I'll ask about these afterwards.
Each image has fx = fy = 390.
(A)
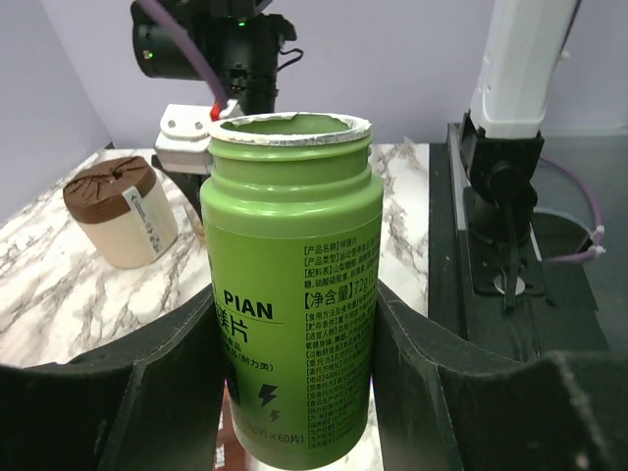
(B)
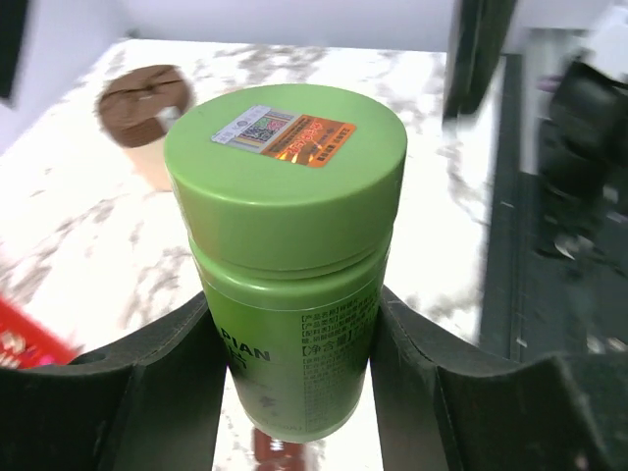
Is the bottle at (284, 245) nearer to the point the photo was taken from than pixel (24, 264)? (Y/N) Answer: Y
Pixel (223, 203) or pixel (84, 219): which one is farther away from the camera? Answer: Pixel (84, 219).
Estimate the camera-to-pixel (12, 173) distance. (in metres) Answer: Pixel (12, 173) sits about 0.565 metres away.
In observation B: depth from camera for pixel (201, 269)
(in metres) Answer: Approximately 0.085 metres.
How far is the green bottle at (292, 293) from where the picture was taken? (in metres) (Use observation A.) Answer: Maybe 0.091 metres.
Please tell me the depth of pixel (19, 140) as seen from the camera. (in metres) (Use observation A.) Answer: Close to 0.679 metres.
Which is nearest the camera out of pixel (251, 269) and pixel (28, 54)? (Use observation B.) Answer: That's pixel (251, 269).
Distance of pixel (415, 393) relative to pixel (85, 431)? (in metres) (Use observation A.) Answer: About 0.056 metres, straight-line.
